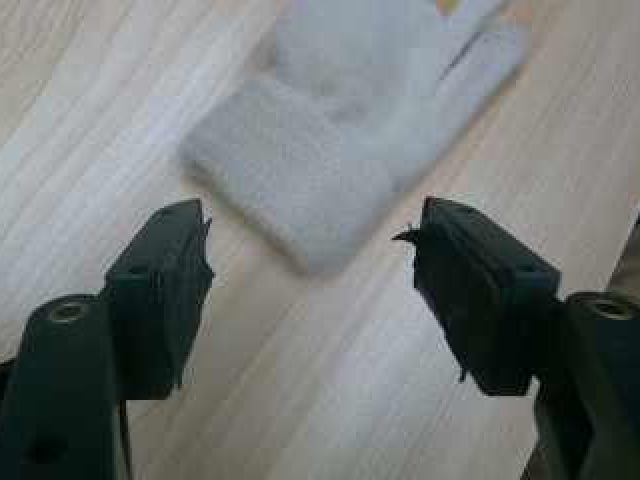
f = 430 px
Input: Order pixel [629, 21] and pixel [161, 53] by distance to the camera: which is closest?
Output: pixel [161, 53]
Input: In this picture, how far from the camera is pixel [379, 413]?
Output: 16.3 cm
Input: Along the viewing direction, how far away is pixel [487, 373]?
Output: 8.3 cm
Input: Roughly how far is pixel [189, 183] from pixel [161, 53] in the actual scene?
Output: 6.2 cm
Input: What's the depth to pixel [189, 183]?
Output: 16.9 cm
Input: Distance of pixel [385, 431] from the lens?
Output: 16.2 cm
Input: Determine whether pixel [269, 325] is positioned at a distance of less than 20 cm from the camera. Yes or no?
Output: yes
